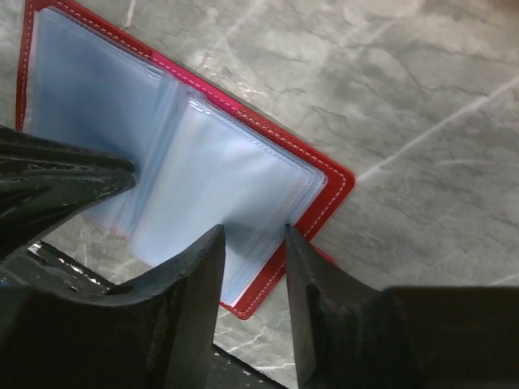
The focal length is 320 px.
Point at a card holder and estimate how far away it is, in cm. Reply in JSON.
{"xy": [208, 170], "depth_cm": 14.7}
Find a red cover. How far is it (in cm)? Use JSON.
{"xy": [341, 180], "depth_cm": 13.7}
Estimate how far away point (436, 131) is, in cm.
12.0
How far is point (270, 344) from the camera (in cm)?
19.3
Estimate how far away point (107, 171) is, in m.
0.142
